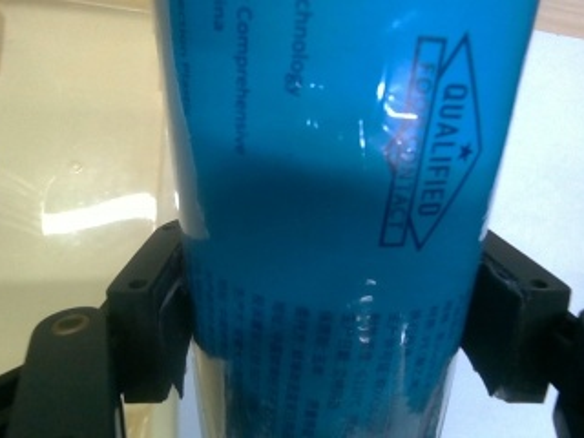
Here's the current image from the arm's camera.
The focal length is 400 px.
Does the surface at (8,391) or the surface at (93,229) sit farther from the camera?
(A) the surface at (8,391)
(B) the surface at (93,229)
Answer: B
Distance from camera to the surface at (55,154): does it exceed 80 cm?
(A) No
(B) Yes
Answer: A
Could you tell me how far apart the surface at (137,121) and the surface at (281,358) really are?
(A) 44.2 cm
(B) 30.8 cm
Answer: B
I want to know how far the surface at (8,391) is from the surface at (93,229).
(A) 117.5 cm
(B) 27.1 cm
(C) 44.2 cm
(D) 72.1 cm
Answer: B
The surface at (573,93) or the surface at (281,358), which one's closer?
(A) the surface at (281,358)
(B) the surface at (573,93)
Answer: A
